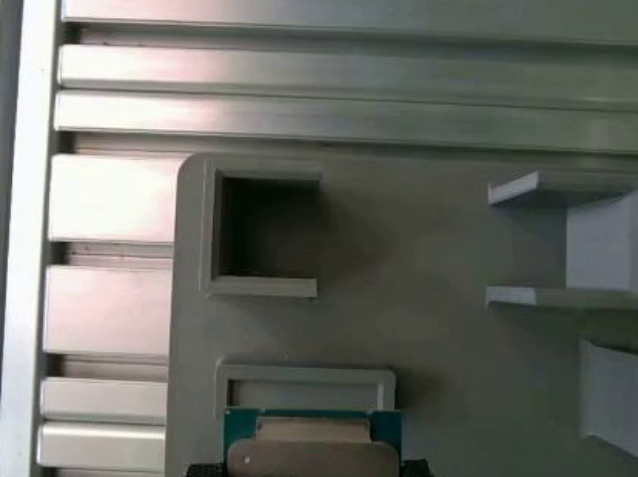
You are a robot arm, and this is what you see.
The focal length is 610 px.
Point 19,165 has a depth from the camera of 21.3 cm.
Looking through the camera, the smooth grey tray at pixel 463,397 is about 21.1 cm away.
The z-distance from the camera to point 570,388 is 21.4 cm.
In camera coordinates, point 48,286 has a depth of 21.2 cm.
Measured in 3D, the distance from point 19,165 to point 470,85 is 16.5 cm.
Between the smooth grey tray at pixel 463,397 and point 48,286, the distance is 15.0 cm.
From the look of it, point 470,85 is 22.5 cm from the camera.
